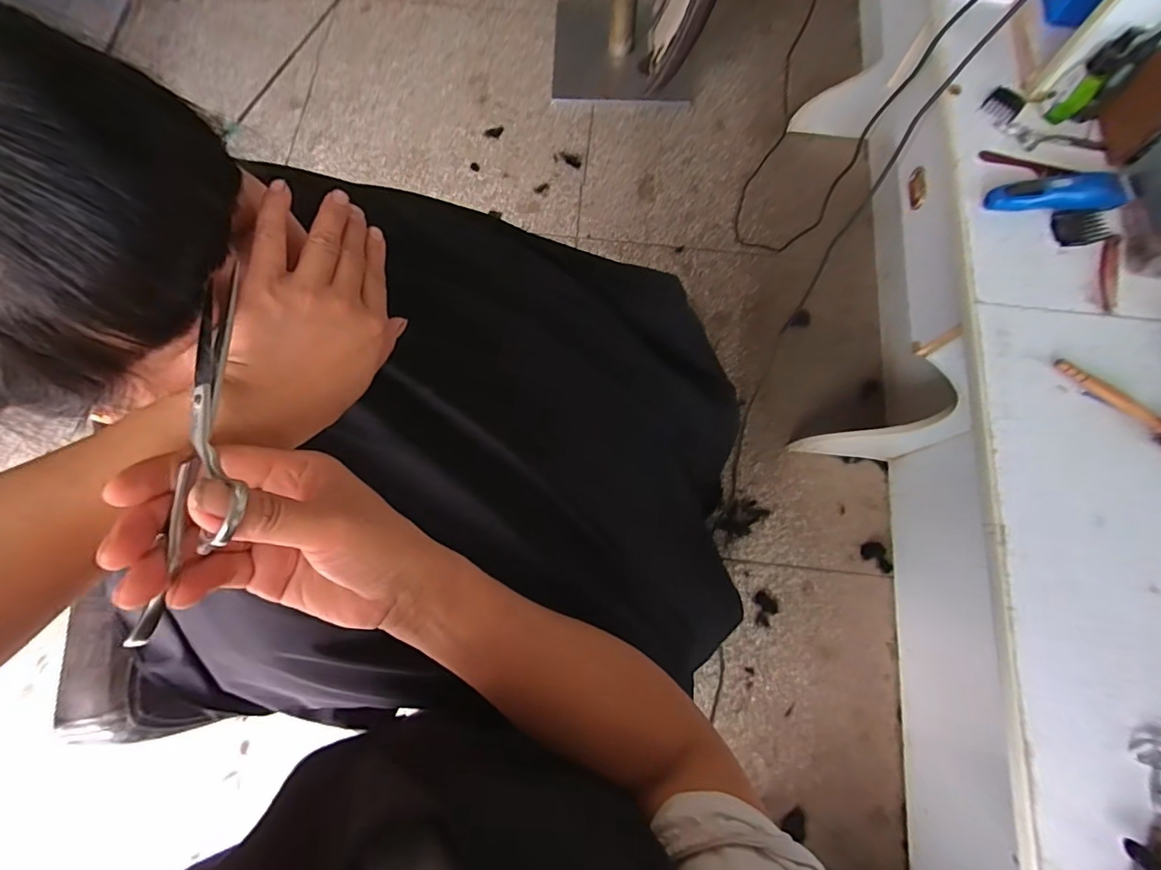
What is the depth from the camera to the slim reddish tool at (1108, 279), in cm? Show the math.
Edges: (1113, 235), (1106, 314)
Actual size across the view ~ 10.3 cm
Size in the image = sqrt((1113 - 1106)**2 + (314 - 235)**2) = 79 px
Focal length ~ 500 px
Distance from the camera = focal length * actual size / size in the image = 500 * 10.3 / 79 = 65.2 cm
